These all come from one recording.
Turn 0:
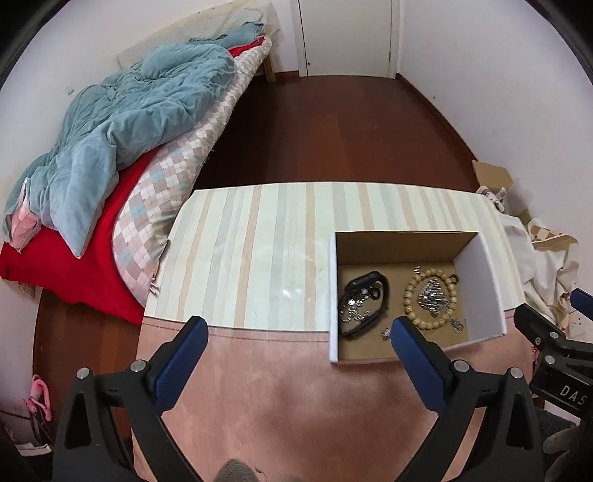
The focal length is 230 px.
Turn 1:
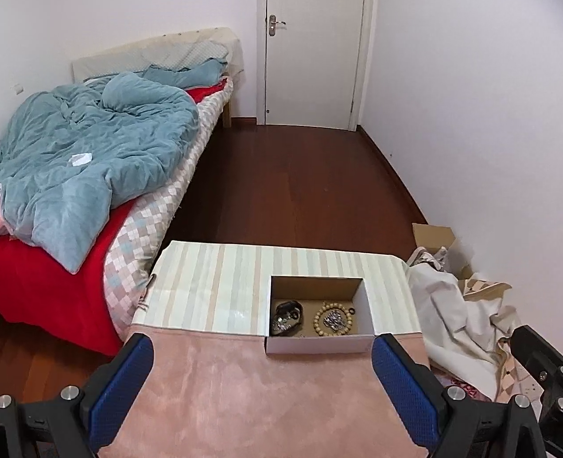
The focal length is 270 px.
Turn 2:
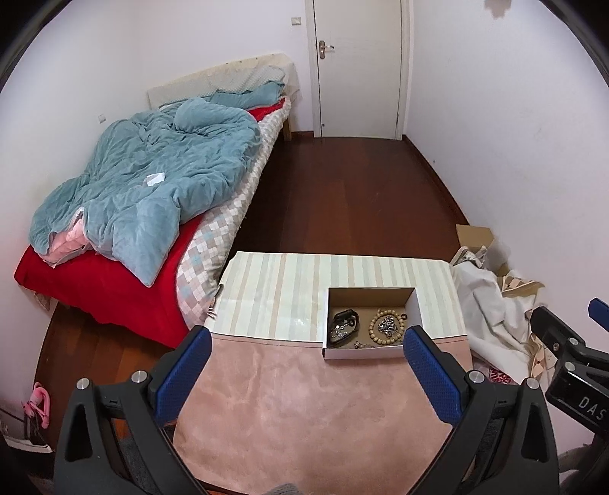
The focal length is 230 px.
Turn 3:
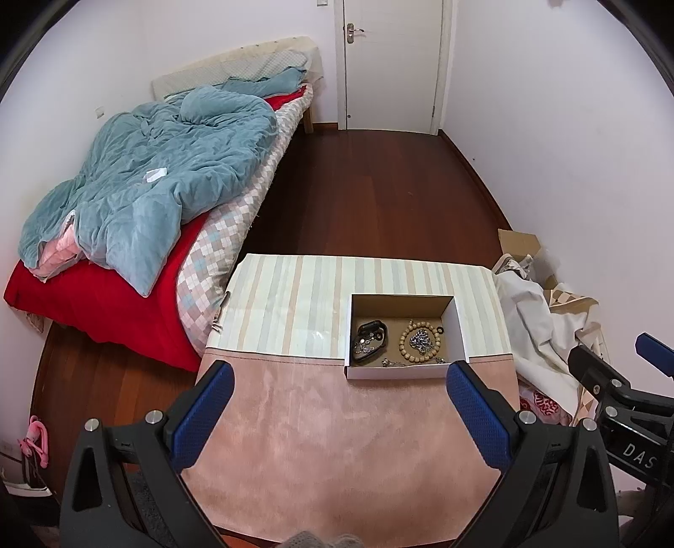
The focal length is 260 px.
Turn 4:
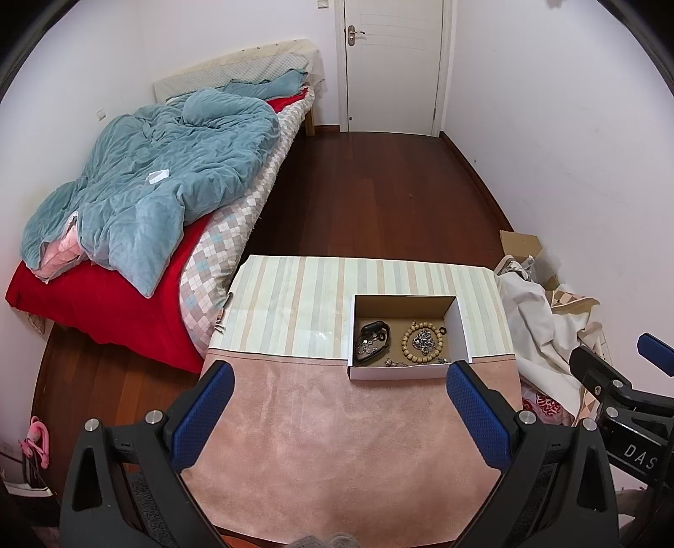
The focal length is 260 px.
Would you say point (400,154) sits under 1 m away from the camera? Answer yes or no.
no
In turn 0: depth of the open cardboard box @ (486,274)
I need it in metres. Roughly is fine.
approx. 0.18 m
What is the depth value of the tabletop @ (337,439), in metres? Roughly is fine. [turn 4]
approx. 0.34 m
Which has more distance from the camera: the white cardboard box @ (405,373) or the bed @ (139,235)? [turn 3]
the bed
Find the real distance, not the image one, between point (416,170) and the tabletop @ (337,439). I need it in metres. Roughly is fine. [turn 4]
approx. 1.73 m
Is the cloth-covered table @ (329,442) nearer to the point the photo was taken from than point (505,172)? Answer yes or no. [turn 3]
yes
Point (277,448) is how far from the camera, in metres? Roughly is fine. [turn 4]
approx. 0.33 m
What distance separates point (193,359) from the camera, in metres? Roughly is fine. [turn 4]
approx. 0.56 m
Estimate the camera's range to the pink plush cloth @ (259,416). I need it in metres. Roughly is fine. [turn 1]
approx. 0.35 m
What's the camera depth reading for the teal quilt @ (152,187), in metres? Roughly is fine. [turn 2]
approx. 0.58 m
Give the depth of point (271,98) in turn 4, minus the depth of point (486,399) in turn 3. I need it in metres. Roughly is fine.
1.32 m
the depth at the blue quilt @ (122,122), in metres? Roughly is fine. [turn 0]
approx. 0.29 m
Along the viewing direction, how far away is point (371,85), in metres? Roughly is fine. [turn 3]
approx. 1.70 m
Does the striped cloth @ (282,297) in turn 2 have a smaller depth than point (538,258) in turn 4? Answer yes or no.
yes
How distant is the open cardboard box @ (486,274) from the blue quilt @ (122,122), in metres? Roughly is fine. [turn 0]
approx. 0.62 m
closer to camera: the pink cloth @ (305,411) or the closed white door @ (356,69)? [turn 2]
the pink cloth
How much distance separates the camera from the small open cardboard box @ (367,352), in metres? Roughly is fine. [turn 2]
approx. 0.36 m
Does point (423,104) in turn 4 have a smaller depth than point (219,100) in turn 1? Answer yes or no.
no
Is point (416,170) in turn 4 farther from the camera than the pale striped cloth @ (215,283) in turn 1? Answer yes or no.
yes
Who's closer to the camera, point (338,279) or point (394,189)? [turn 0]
point (338,279)
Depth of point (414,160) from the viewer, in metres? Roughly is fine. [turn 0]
approx. 0.99 m
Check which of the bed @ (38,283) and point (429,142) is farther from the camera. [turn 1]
point (429,142)
